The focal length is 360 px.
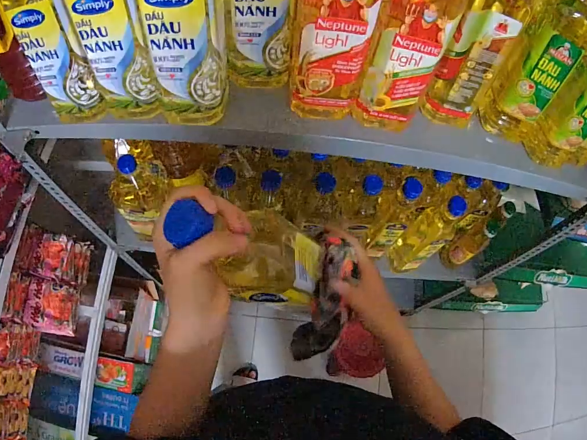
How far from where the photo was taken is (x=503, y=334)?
4.265 ft

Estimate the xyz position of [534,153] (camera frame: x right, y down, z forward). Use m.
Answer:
(0.340, -0.095, 0.414)

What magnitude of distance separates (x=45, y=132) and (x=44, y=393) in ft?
3.080

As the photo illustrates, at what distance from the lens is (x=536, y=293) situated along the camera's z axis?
1256mm

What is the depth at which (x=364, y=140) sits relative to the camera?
42.0 cm

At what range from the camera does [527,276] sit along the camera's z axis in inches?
47.53

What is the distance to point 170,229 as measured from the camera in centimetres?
23.5

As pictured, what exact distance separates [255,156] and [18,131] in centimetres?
39.7

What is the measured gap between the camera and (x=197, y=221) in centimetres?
23.4

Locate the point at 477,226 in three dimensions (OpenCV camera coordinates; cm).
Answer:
(41.3, 1.0, 72.7)

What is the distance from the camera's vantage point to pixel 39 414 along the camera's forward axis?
2.659 ft

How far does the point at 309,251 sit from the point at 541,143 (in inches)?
14.55

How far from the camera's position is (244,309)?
1.308m

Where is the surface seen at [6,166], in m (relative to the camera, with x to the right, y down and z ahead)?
(-0.424, -0.087, 0.402)

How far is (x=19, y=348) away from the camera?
25.04 inches
